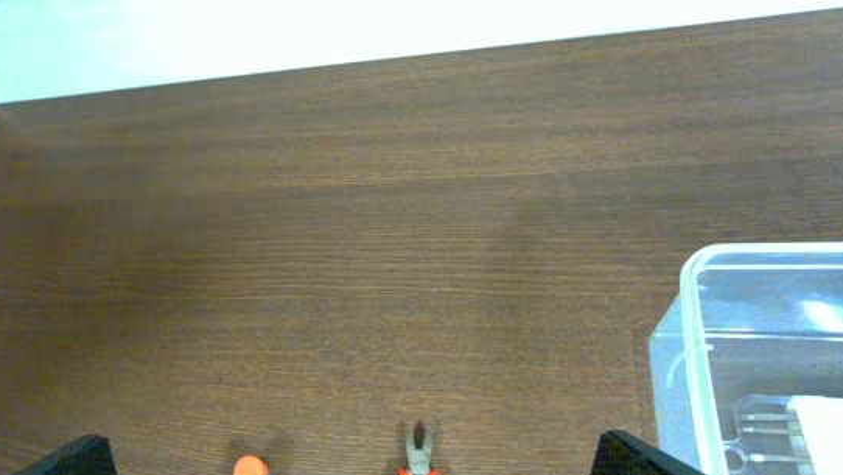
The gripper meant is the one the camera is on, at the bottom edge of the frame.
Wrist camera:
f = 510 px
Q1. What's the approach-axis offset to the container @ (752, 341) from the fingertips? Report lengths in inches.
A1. About 7.7 inches along the axis.

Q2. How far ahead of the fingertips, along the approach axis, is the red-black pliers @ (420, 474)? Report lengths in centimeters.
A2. The red-black pliers @ (420, 474) is 15.9 centimeters ahead.

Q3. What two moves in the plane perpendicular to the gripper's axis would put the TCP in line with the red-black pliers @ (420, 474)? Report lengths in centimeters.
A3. Move the gripper 3.9 centimeters right and 17.5 centimeters down.

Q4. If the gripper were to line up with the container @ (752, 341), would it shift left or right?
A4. It's right for the container @ (752, 341).

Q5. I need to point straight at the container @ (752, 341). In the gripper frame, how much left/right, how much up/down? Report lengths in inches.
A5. Aligning the claw with the container @ (752, 341) in the gripper frame takes 9.8 inches right and 4.0 inches down.

